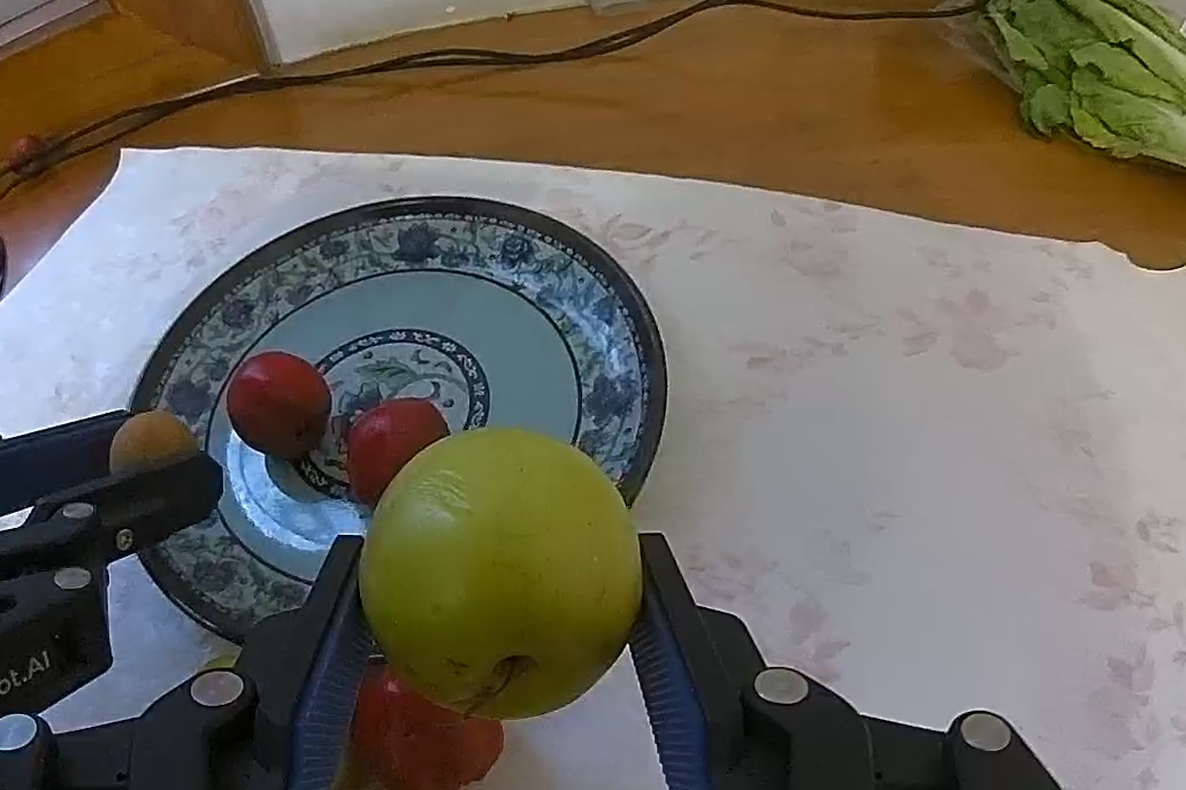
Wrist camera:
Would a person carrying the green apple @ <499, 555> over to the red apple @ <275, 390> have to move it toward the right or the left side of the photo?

left

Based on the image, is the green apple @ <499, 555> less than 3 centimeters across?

no

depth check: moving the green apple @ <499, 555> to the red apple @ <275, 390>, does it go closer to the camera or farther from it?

farther

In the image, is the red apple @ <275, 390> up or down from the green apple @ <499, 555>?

up

